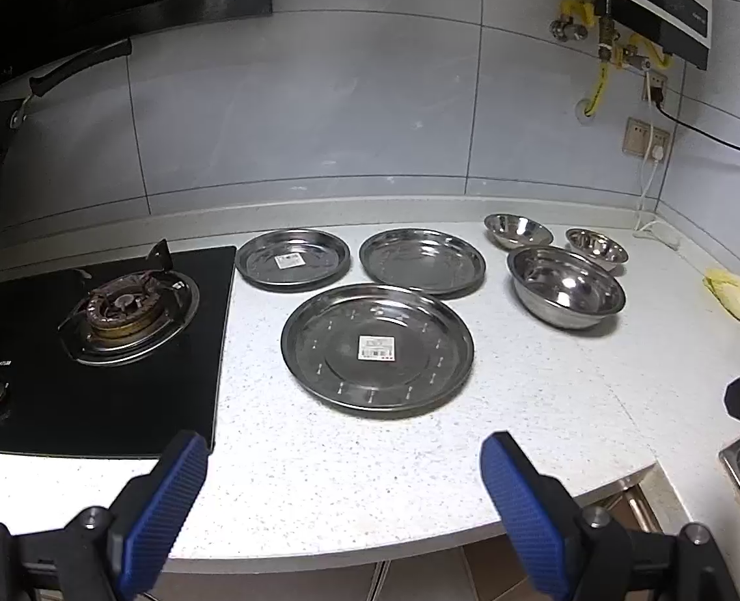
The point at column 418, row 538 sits 275 millimetres from the camera.
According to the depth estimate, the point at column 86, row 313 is 436 millimetres from the camera.
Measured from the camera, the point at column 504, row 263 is 643 millimetres away.
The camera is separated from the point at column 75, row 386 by 362 millimetres.
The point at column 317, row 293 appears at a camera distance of 542 millimetres.
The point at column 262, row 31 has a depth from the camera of 521 millimetres.
